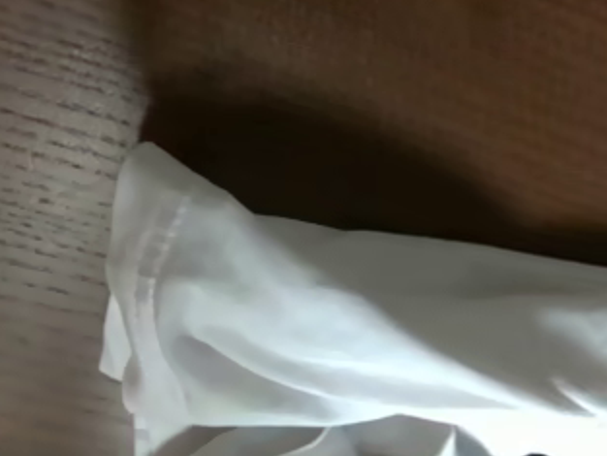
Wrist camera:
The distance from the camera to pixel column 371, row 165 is 16.6 centimeters.
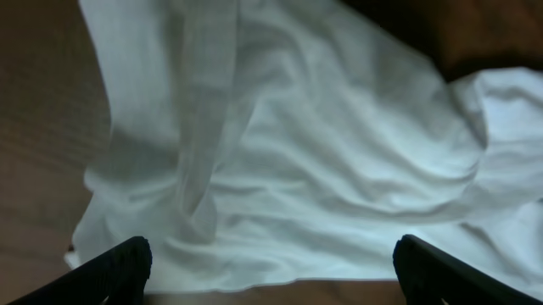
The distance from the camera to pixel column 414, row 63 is 13.5 centimeters.
